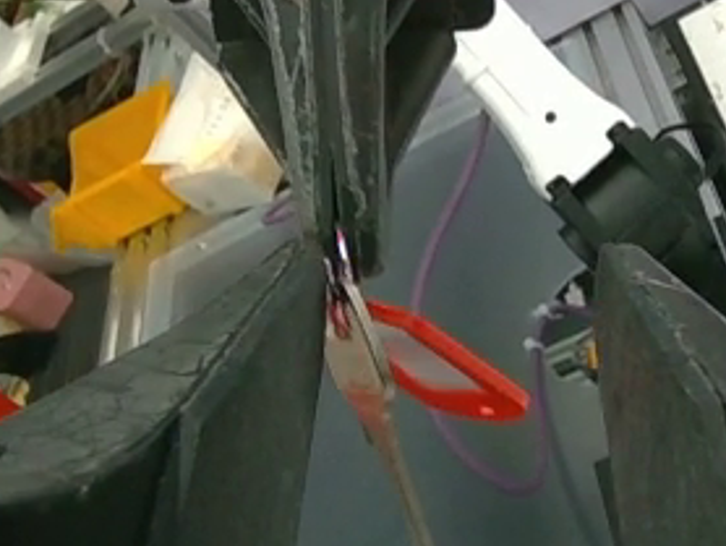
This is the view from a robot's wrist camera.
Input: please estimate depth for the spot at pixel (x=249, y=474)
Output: 4.2 inches or so.
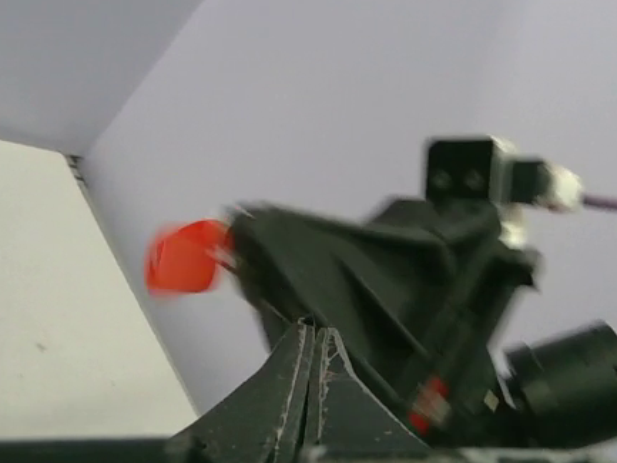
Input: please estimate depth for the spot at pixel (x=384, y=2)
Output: 29.9 inches or so.
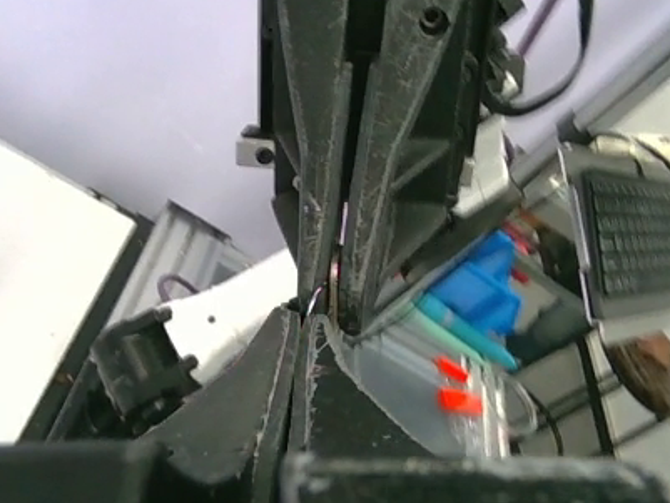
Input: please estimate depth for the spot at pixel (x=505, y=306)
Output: 43.0 inches or so.
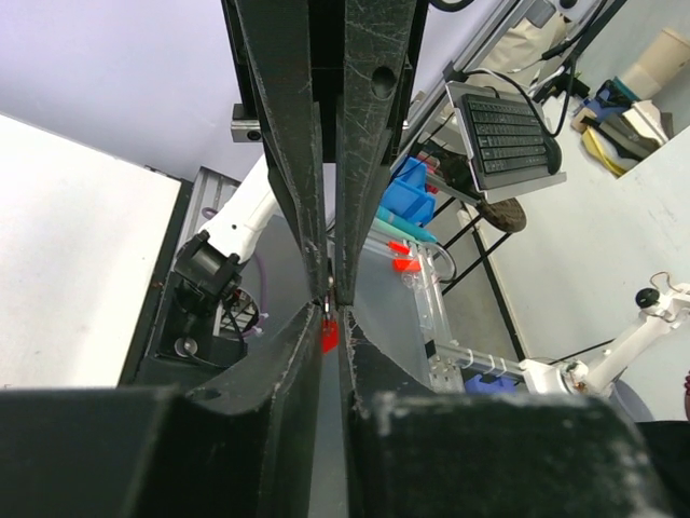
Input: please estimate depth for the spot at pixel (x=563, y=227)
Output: 95.7 inches or so.
